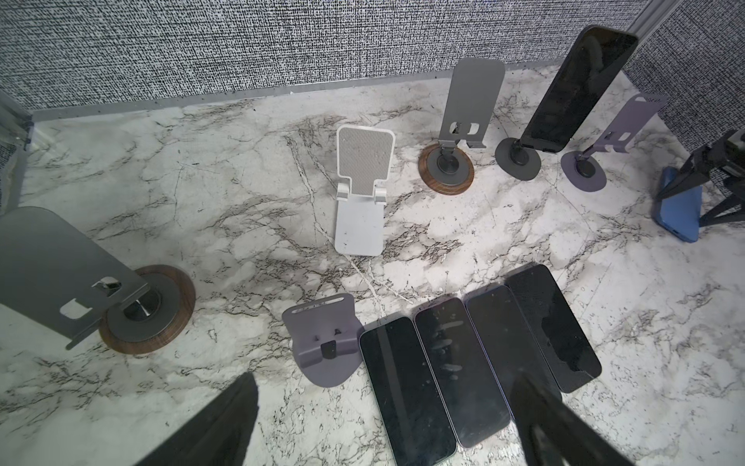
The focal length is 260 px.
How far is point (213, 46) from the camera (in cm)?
40.3
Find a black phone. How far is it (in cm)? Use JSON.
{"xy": [603, 47], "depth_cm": 31.1}
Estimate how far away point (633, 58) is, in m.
0.64
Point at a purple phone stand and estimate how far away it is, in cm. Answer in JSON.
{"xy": [580, 167], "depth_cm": 46.7}
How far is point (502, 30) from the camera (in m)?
0.53
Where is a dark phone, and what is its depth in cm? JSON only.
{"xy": [409, 403], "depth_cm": 29.4}
